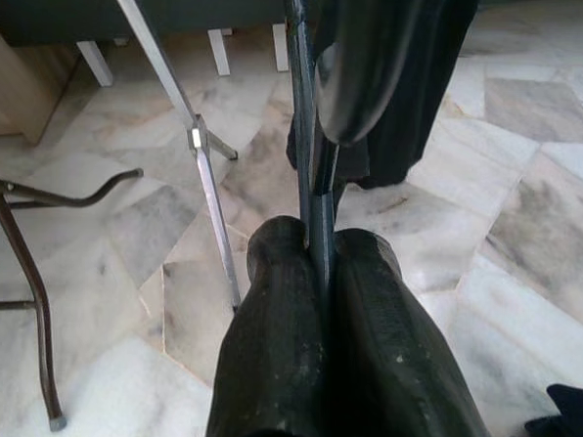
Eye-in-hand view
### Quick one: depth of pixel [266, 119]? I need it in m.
~1.133 meters

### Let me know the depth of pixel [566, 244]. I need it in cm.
~85.7 centimeters

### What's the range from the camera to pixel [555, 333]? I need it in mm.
~751 millimeters

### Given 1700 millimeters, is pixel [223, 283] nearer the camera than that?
yes

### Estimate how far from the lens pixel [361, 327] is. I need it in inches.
~2.4 inches

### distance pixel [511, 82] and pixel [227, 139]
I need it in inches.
~33.1 inches

